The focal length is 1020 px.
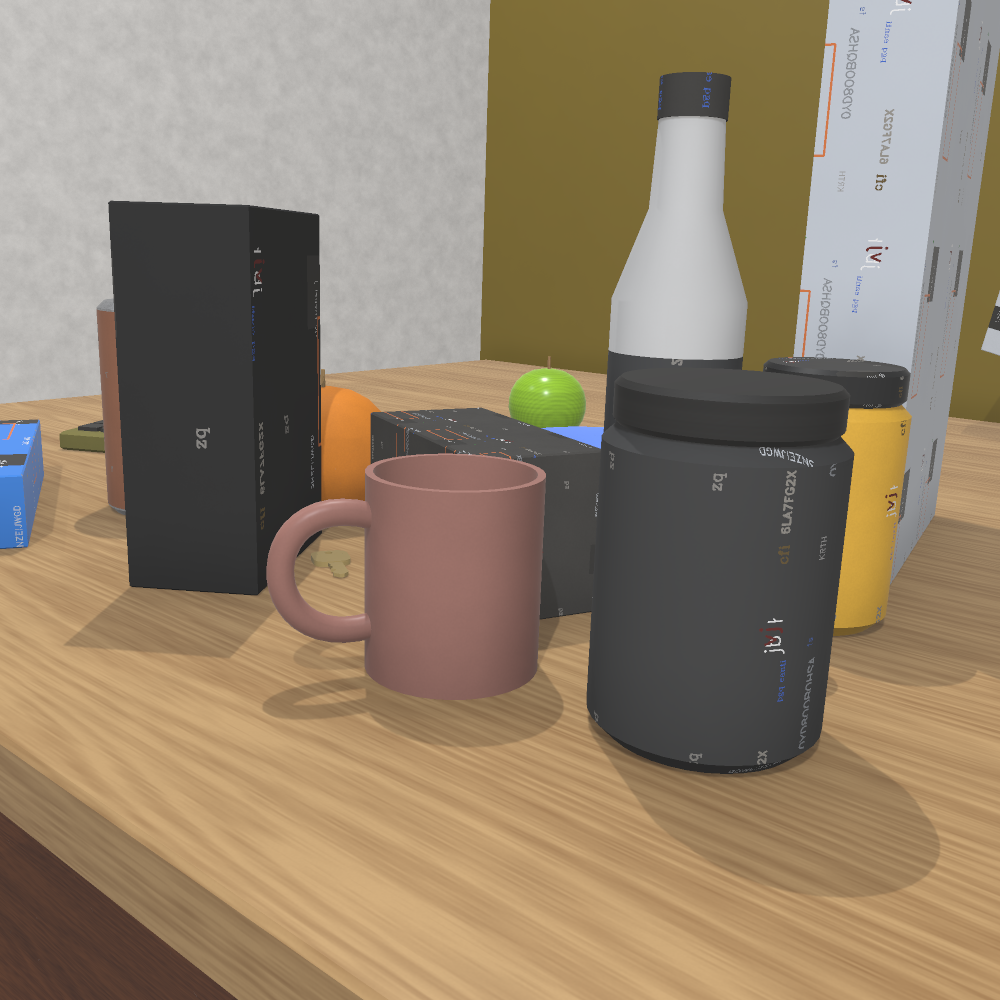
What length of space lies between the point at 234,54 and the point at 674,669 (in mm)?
3964

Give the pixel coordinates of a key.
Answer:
(332, 561)

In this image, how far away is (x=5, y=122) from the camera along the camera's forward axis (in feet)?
11.020

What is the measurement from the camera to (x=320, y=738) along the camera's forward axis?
0.336 m

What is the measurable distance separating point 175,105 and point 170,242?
363.1cm

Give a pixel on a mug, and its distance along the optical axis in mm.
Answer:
(433, 573), 357 mm

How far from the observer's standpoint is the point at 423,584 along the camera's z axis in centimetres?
35.9

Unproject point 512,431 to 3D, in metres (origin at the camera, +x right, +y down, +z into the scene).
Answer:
(0.006, -0.032, 0.483)

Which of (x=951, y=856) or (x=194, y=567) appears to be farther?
(x=194, y=567)

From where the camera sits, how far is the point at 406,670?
0.369 metres

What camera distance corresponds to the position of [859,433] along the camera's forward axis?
0.416 metres

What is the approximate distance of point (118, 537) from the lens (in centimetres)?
55.1

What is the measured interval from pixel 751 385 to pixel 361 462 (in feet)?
0.990

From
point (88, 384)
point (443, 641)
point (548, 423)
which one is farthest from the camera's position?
point (88, 384)

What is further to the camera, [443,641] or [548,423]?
[548,423]

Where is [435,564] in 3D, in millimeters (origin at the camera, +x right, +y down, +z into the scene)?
(-22, 22, 356)

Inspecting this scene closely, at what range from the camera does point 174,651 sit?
402 mm

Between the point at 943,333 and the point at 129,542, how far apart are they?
43.4 centimetres

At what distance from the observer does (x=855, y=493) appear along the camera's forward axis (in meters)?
0.422
